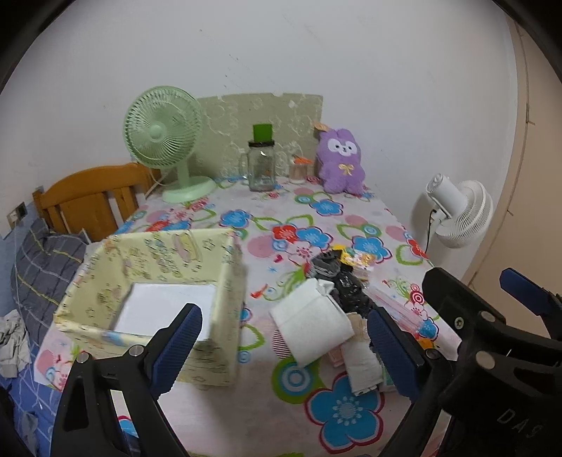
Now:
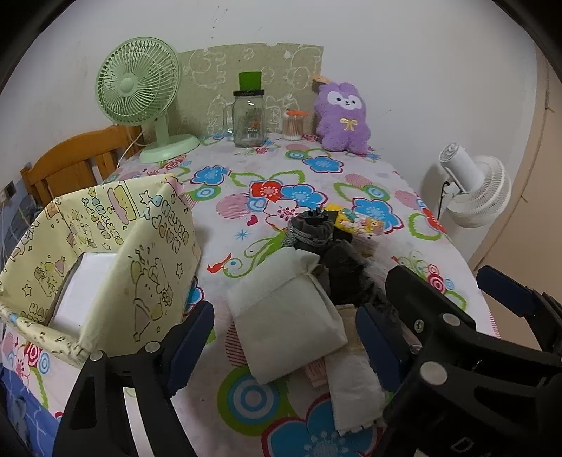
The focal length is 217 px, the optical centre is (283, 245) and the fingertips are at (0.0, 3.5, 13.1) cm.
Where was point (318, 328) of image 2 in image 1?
[336, 328]
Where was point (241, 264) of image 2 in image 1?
[275, 291]
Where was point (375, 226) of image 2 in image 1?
[369, 259]
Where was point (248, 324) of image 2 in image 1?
[290, 330]
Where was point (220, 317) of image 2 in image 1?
[266, 328]
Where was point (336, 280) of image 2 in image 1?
[343, 298]
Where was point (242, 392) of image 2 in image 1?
[287, 374]
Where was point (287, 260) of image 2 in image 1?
[312, 286]
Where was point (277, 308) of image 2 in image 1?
[308, 317]
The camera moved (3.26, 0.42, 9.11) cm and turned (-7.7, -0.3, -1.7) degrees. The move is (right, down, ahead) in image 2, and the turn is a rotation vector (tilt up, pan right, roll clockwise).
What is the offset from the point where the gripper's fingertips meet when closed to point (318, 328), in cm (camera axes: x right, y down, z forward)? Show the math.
Match in image 1: (336, 328)
Lens distortion: too large to triangulate
Depth ~ 13.1 cm
Right of the camera ~ 2.3 cm
Down from the camera ~ 5.3 cm
Offset = (right, down, depth) - fingertips = (2.3, 5.3, 13.1) - (0.0, 3.5, 13.1) = (2.3, 1.8, 0.0) cm
Between the fingers? maybe
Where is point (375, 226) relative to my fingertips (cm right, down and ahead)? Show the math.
Match in image 1: (369, 259)
Lens distortion: small
Corrected for the turn = (369, 259) rotated by (7.7, 0.3, 1.7) degrees = (370, 232)
Disparity in y = 232 - 226 = 6 px, too small to triangulate
Depth ~ 22.8 cm
Right of the camera ~ 10.4 cm
Down from the camera ~ -2.2 cm
Offset = (right, down, depth) - fingertips = (10.4, -2.2, 22.8) - (0.0, 3.5, 13.1) = (10.4, -5.7, 9.7) cm
Between the fingers? no
